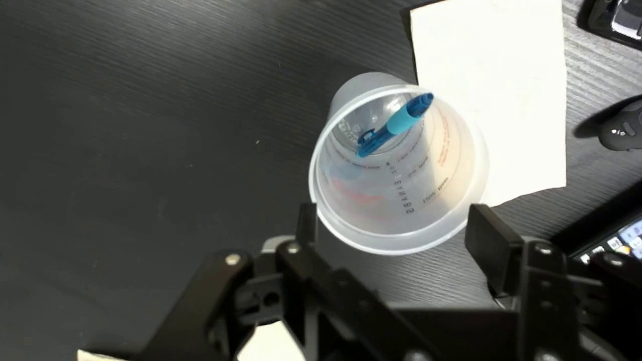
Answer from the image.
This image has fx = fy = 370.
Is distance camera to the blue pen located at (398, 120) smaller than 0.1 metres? no
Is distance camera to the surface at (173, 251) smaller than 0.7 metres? yes
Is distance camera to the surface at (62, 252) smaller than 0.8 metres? yes
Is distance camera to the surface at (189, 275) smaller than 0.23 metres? no
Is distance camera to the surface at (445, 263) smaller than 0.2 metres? no
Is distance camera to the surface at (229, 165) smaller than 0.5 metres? yes
